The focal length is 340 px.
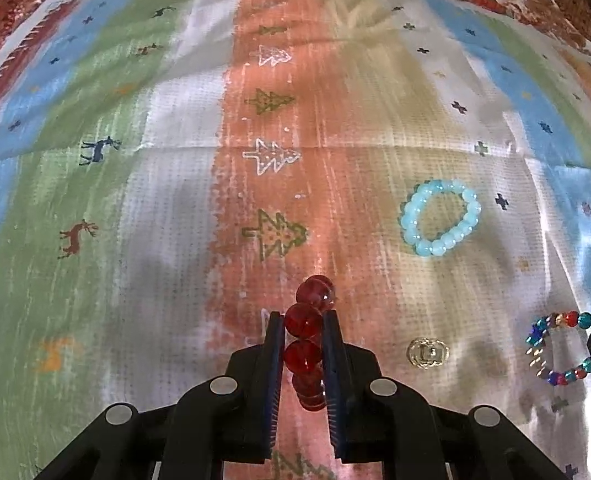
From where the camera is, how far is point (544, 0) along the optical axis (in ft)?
1.858

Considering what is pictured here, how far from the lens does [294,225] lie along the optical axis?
0.225 m

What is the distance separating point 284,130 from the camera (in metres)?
0.265

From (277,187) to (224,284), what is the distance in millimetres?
81

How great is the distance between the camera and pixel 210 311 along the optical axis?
18.9cm

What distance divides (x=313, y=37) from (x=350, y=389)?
382 millimetres

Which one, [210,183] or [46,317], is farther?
[210,183]

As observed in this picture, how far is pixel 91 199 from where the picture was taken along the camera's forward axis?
0.216m

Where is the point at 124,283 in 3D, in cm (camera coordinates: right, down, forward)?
(-10.6, 2.7, 19.1)

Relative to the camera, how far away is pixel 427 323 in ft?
0.658

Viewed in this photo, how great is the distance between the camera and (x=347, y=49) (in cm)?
33.6

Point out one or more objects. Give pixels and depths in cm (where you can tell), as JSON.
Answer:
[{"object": "striped cloth", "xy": [130, 208], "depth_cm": 21.7}, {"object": "ring", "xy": [554, 345]}, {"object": "pale blue bead bracelet", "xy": [440, 219]}, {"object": "red bead bracelet", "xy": [303, 317]}]

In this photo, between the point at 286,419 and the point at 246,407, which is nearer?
the point at 246,407

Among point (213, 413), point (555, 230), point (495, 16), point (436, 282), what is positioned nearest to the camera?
point (213, 413)

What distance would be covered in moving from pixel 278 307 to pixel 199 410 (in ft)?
0.440

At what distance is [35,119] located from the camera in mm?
252

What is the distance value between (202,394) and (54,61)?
0.448 m

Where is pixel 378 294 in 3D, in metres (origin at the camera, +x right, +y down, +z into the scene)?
(0.052, 0.034, 0.207)
